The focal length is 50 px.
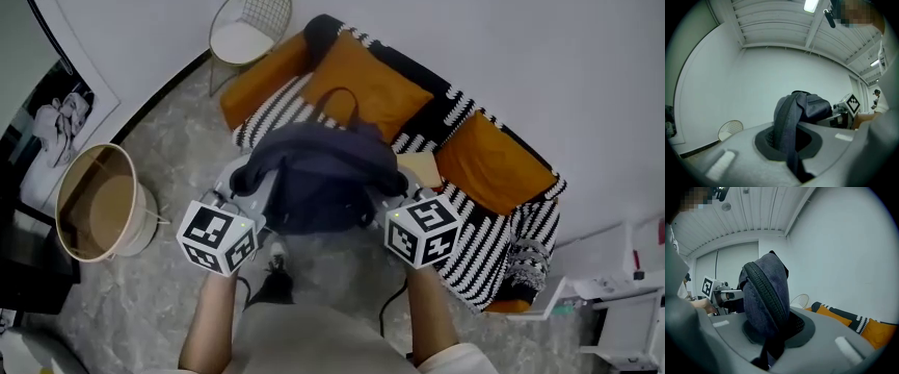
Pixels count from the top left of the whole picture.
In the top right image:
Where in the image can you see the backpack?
(787,127)

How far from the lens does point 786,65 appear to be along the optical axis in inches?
52.75

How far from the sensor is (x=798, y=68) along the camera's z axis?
1.349 m

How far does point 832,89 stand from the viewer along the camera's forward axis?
4.276 feet

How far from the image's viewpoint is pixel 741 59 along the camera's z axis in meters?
1.301

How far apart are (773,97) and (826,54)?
87.97 inches

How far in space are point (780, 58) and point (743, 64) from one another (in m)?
1.052

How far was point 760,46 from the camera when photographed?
4.829ft

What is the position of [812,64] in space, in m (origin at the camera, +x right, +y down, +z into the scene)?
(0.851, -0.846, 1.425)

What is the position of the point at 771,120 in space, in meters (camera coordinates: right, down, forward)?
(-0.232, 0.547, 1.003)

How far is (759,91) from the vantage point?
1.131 meters

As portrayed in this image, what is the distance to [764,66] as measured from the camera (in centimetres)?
129.0

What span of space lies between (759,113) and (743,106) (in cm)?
40.3

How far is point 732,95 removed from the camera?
40.97 inches

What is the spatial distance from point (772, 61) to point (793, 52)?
0.751 metres

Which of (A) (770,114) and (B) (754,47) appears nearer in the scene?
(A) (770,114)

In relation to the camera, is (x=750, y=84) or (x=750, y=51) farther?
(x=750, y=51)
